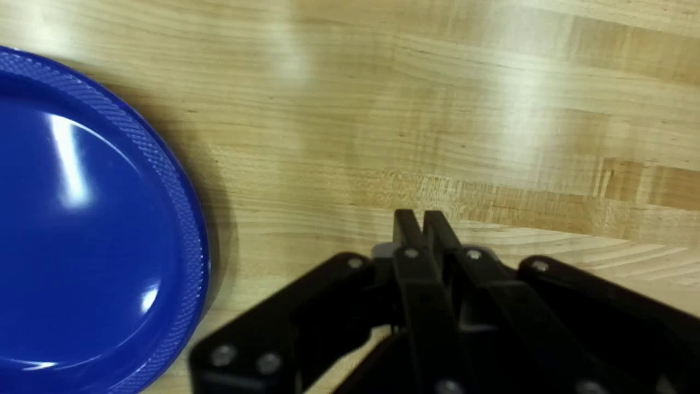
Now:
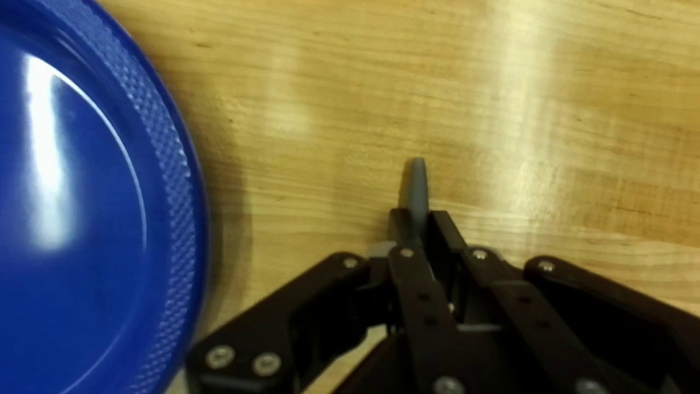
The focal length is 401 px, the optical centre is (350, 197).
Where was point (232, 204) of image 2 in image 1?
[222, 216]
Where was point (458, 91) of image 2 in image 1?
[375, 131]
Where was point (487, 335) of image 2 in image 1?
on the gripper
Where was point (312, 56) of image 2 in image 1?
[269, 113]
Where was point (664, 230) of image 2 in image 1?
[527, 218]
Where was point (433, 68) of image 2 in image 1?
[356, 116]
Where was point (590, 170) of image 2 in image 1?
[473, 180]
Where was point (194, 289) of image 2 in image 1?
[202, 276]
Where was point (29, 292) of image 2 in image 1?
[95, 280]
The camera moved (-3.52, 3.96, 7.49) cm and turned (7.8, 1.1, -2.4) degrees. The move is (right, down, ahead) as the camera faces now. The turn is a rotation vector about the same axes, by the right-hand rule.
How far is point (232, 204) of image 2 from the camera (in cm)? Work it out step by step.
In image 1: (222, 216)
Lens distortion: small
With the camera's turn undone = (222, 216) rotated by (-7.8, -1.1, 2.4) degrees = (210, 266)
Shift in y = 266 - 204 = 62 px
Pixels from centre = 266 - 197 = 69 px
Depth = (focal length × move down - pixels from centre × move ahead) / shift = (401 × 3.96 - 69 × 7.49) / 62 = (1587.96 - 516.81) / 62 = 1071.15 / 62 = 17.3 cm
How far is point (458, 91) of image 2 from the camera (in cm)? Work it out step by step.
In image 1: (375, 131)
Lens distortion: small
With the camera's turn undone = (375, 131) rotated by (-7.8, -1.1, 2.4) degrees = (369, 187)
Shift in y = 187 - 91 = 96 px
Pixels from centre = 187 - 197 = -10 px
Depth = (focal length × move down - pixels from centre × move ahead) / shift = (401 × 3.96 - (-10) × 7.49) / 96 = (1587.96 - (-74.9)) / 96 = 1662.86 / 96 = 17.3 cm
